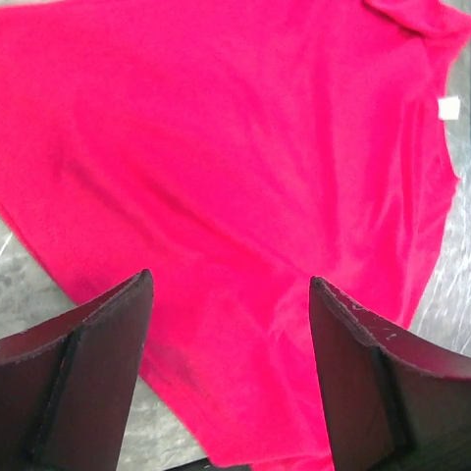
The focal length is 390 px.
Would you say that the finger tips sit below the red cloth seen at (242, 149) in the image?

Yes.

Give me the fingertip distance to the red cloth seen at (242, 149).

7in.

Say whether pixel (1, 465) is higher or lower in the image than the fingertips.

Lower.

